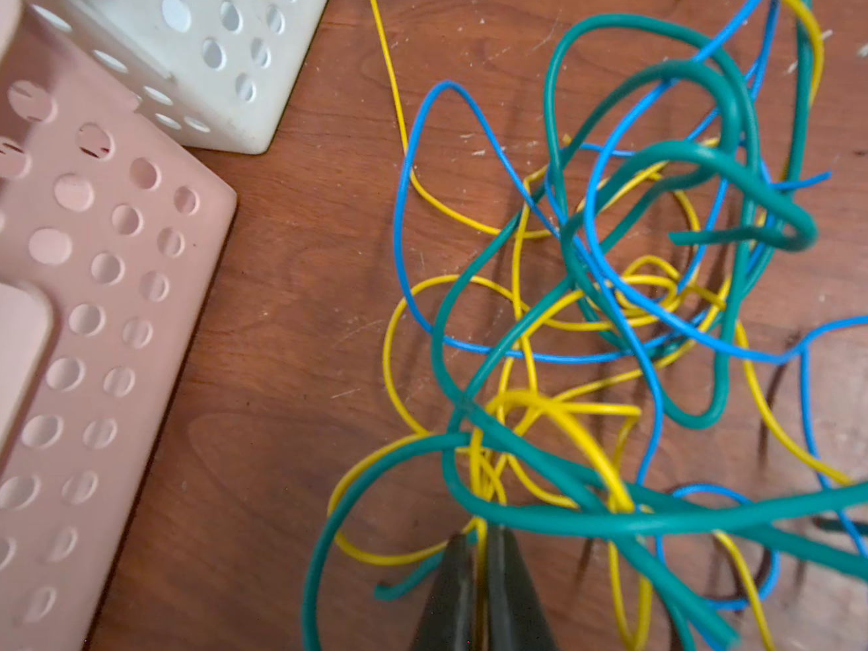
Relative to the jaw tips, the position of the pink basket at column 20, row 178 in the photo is higher.
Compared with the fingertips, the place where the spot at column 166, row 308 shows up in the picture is higher.
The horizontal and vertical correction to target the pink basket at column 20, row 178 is 10.9 cm left and 6.3 cm up.
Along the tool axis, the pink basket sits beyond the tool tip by 4.2 cm.
